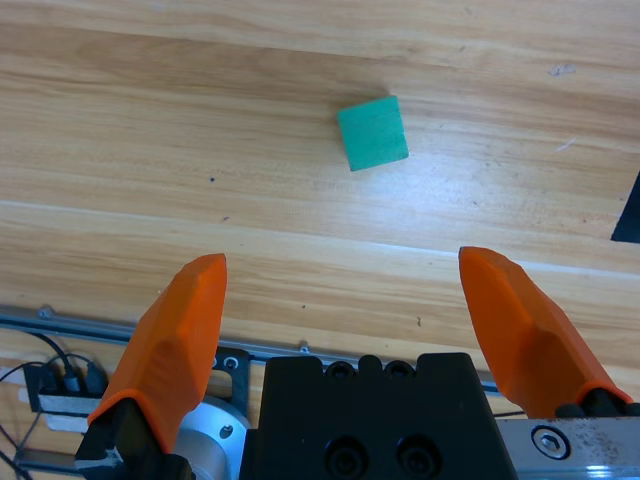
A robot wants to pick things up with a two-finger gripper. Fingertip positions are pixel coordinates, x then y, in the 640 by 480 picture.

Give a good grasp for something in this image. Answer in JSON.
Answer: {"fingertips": [[330, 141], [413, 119]]}

